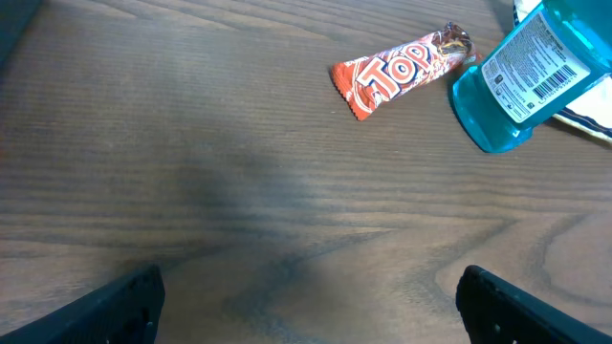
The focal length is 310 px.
Out of the spot at <156, 131> and the spot at <23, 227>, the one further from the camera is the spot at <156, 131>.
The spot at <213, 44> sits 24.7 cm from the camera.
The spot at <353, 135> is at a depth of 24.2 cm.
From the lens, the spot at <212, 324> is about 16.1 cm away.
